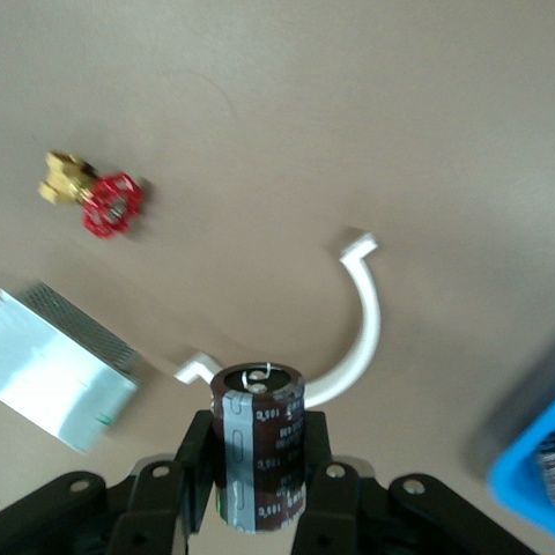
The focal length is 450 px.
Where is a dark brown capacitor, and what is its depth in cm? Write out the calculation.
Pixel: (258, 407)
Opposite edges: (257, 363), (259, 532)
Apparent size = sqrt((259 - 257)^2 + (532 - 363)^2) = 169 px
Physical size ≈ 5.0 cm
Distance = focal length * physical size / apparent size = 450 * 5.0 / 169 = 13.3 cm
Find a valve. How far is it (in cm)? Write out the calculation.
Pixel: (100, 200)
Opposite edges: (41, 181), (139, 214)
Apparent size = sqrt((139 - 41)^2 + (214 - 181)^2) = 103 px
Physical size ≈ 7.6 cm
Distance = focal length * physical size / apparent size = 450 * 7.6 / 103 = 33.2 cm
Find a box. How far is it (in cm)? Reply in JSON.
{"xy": [46, 385], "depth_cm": 37.9}
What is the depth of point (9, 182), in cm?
36.5
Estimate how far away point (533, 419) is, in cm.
38.7
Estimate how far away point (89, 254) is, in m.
0.379
